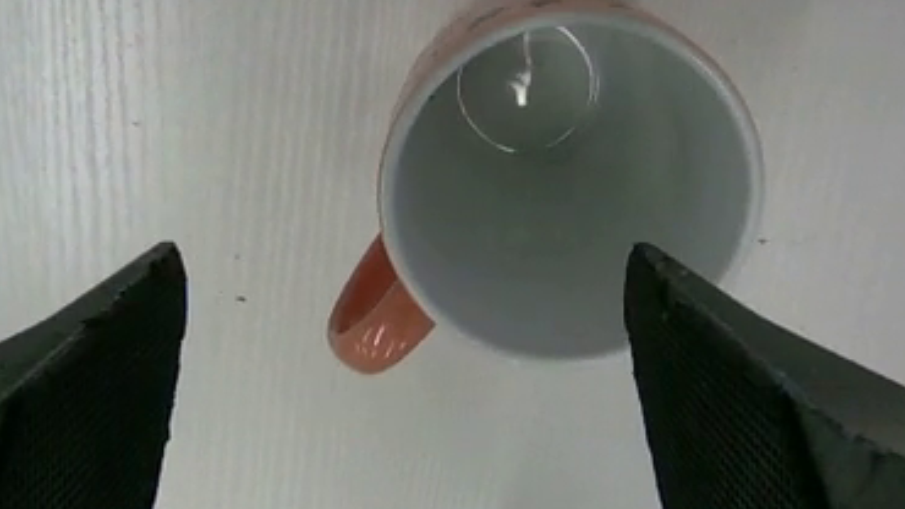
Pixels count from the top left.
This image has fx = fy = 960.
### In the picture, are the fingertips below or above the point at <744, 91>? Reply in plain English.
The fingertips appear below the point at <744, 91> in the picture.

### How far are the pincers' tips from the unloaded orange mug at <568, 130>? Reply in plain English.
Estimated at 16.4 cm.

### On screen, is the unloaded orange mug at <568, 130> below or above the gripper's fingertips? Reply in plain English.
In the photo, the unloaded orange mug at <568, 130> is above the gripper's fingertips.

